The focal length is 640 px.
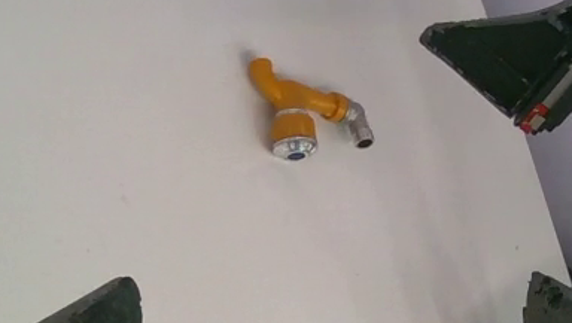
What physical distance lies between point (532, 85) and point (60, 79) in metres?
0.316

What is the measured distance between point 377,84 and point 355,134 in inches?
3.59

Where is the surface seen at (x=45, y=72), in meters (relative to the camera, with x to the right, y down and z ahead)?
(-0.162, -0.060, 0.456)

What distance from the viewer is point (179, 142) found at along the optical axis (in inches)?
19.90

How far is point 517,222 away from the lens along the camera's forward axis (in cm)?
77.2

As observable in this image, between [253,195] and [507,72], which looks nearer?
[507,72]

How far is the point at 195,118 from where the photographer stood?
0.520 m

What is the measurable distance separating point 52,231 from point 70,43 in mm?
136

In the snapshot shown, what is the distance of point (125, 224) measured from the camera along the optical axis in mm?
459

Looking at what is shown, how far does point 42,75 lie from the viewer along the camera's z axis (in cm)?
45.3

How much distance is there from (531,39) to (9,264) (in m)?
0.351

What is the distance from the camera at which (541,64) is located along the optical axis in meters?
0.390

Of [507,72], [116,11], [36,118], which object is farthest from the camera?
[116,11]

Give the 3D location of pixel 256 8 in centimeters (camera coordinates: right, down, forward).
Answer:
(-2.4, -13.7, 59.5)

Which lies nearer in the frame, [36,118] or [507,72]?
[507,72]

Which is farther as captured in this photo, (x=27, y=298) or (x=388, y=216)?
(x=388, y=216)

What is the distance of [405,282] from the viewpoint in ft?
2.034

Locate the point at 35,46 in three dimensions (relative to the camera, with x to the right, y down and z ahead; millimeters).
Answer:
(-168, -76, 456)

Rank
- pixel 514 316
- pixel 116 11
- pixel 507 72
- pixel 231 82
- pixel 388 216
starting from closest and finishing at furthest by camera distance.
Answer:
1. pixel 507 72
2. pixel 116 11
3. pixel 231 82
4. pixel 388 216
5. pixel 514 316

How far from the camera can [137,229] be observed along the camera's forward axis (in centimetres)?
46.4

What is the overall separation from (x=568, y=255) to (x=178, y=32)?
64.3cm

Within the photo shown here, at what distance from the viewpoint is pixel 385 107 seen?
0.670 metres

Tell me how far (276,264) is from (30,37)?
9.72 inches
